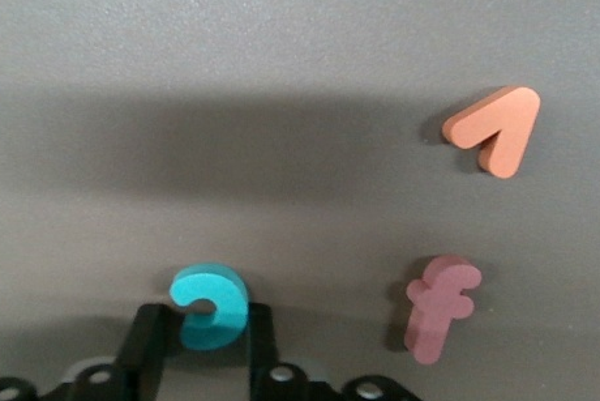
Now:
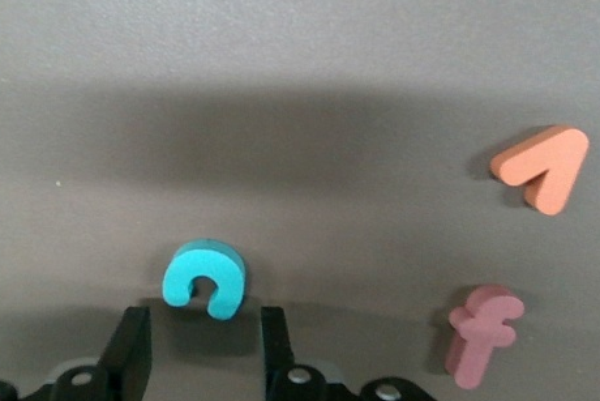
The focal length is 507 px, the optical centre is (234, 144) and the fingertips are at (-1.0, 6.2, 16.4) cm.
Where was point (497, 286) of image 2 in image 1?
[454, 256]
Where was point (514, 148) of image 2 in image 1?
[466, 110]
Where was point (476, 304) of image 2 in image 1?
[433, 275]
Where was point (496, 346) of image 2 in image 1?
[454, 318]
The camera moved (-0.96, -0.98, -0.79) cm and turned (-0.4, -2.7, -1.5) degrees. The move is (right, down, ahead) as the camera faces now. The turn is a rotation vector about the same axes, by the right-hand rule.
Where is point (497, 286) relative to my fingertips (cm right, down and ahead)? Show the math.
In image 1: (454, 256)
Lens distortion: small
Without the rotation = (454, 256) rotated by (0.4, 2.7, 1.5) degrees = (480, 261)
Disparity in y = 261 - 286 = -25 px
Pixels from centre = 261 - 144 = 117 px
Depth = (focal length * move down - pixels from centre * move ahead) / disparity = (507 * (-0.98) - 117 * (-0.79)) / (-25) = (-496.86 - (-92.43)) / (-25) = -404.43 / (-25) = 16.2 cm
Right of the camera = (x - centre x) * depth / focal length = (497 - 234) * 16.2 / 507 = 8.4 cm
Down from the camera = (y - centre y) * depth / focal length = (286 - 144) * 16.2 / 507 = 4.5 cm
From the fingertips = (right, down, depth) - fingertips = (8.4, 4.5, 16.2) - (-1.0, 6.2, 16.4) = (9.4, -1.7, -0.2) cm
Between the fingers? no
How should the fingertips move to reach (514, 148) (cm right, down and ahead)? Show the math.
In image 1: (466, 110)
Lens distortion: small
Without the rotation = (466, 110) rotated by (0.4, 2.7, 1.5) degrees = (497, 112)
Disparity in y = 112 - 148 = -36 px
Pixels from centre = 112 - 144 = -32 px
Depth = (focal length * move down - pixels from centre * move ahead) / disparity = (507 * (-0.98) - (-32) * (-0.79)) / (-36) = (-496.86 - 25.28) / (-36) = -522.14 / (-36) = 14.5 cm
Right of the camera = (x - centre x) * depth / focal length = (514 - 234) * 14.5 / 507 = 8.0 cm
Down from the camera = (y - centre y) * depth / focal length = (148 - 144) * 14.5 / 507 = 0.1 cm
From the fingertips = (right, down, depth) - fingertips = (8.0, 0.1, 14.5) - (-1.0, 6.2, 16.4) = (9.0, -6.1, -1.9) cm
Between the fingers? no
